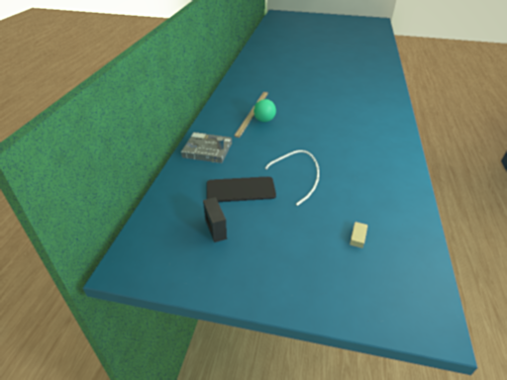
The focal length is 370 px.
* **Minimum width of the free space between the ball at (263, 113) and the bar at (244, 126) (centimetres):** 1.6cm
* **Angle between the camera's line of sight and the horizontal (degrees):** 40°
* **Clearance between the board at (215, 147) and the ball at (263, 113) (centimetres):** 12.5cm
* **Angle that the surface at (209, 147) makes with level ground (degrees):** 4°
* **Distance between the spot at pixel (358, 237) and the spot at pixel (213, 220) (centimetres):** 29.4cm
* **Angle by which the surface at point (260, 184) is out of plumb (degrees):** 90°
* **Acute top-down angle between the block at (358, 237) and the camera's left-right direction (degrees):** 70°
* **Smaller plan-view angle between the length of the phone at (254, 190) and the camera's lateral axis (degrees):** 6°
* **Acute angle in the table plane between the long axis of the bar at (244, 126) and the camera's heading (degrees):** 17°
